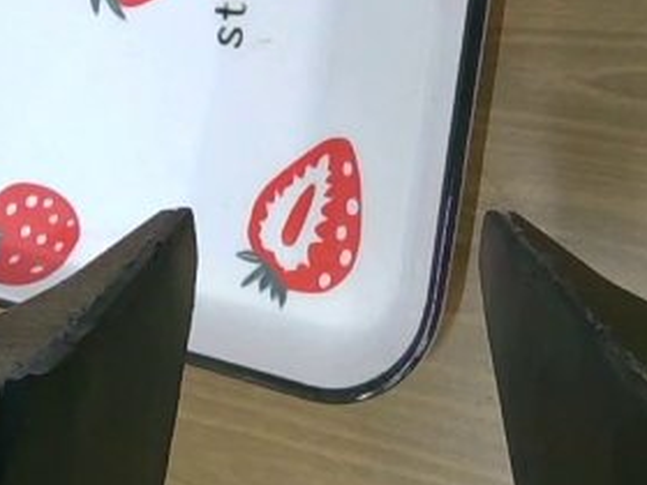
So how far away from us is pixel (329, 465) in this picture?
Pixel (329, 465) sits about 35.1 cm away.
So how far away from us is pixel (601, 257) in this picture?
Pixel (601, 257) sits about 29.8 cm away.
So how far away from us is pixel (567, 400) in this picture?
Pixel (567, 400) sits about 10.7 cm away.
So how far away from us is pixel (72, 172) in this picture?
Pixel (72, 172) sits about 38.6 cm away.
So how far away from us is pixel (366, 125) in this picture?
Pixel (366, 125) sits about 32.5 cm away.
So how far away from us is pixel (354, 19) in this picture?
Pixel (354, 19) sits about 32.3 cm away.
